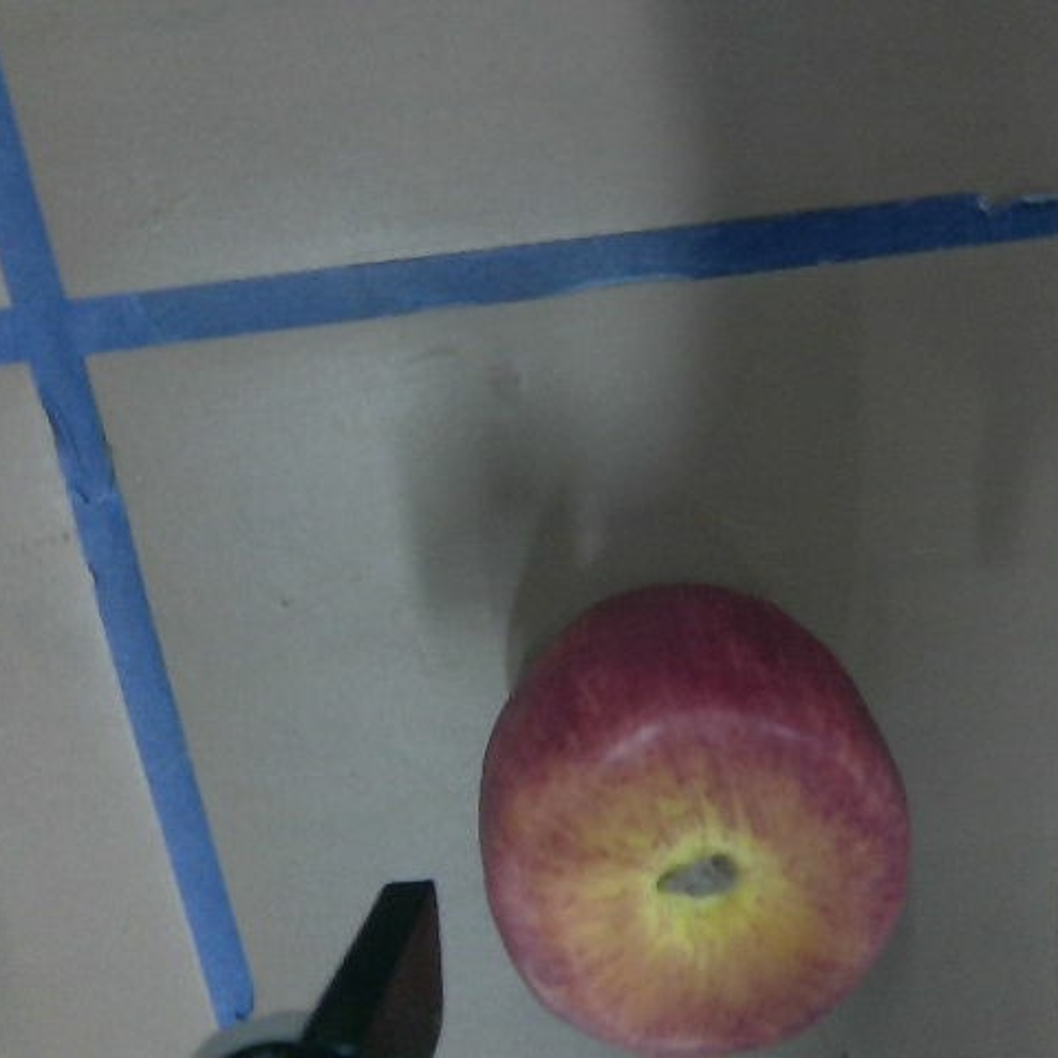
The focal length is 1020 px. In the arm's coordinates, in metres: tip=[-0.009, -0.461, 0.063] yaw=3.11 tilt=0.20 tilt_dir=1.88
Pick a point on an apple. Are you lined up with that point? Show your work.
Apple: at (695, 814)
Spot straight below the gripper: (744, 898)
Error right in the picture ≈ -0.008 m
Error up in the picture ≈ 0.016 m
Picture right, in the arm's axes = (cos(yaw), sin(yaw)) = (cos(3.11), sin(3.11)) = (-1.000, 0.032)
Picture up, in the arm's axes = (-sin(yaw), cos(yaw)) = (-0.032, -1.000)
Move = error right * picture right + error up * picture up = -0.008 * (-1.000, 0.032) + 0.016 * (-0.032, -1.000) = (0.007, -0.016) m
New position = tip + move = (-0.009, -0.461) + (0.007, -0.016) = (-0.002, -0.477) m
Distance to move = sqrt(0.007^2 + (-0.016)^2) = 0.017 m
Lined up (within 0.02 m)? 0.017 < 0.02, so yes
